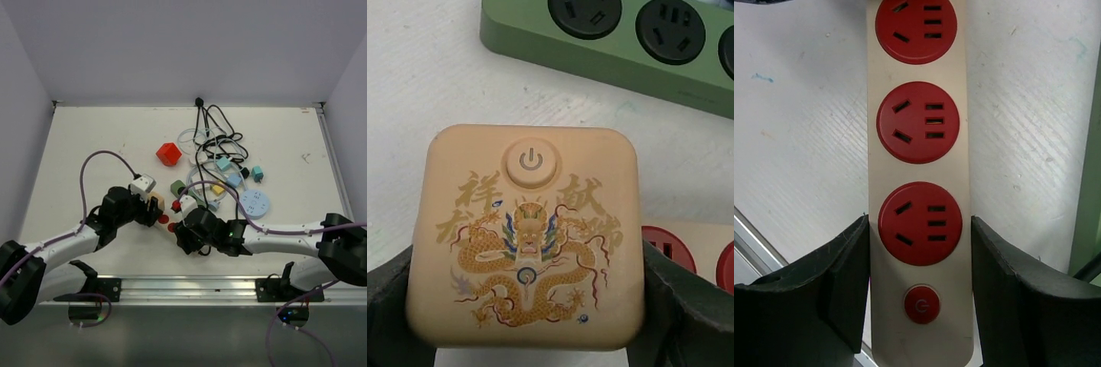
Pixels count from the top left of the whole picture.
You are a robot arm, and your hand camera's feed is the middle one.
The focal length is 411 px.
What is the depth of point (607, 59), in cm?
20.0
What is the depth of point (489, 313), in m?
0.091
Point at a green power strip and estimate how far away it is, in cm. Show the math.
Position in the image: (677, 33)
Edges: (672, 101), (700, 2)
Span in the image = √((700 − 672)² + (101 − 2)²) = 103 px
True span ≈ 5.2 cm
Depth = focal length × true span / span in the image = 411 × 5.2 / 103 = 20.7 cm
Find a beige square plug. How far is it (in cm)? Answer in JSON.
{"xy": [525, 235], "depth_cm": 9.7}
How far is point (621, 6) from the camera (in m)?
0.199
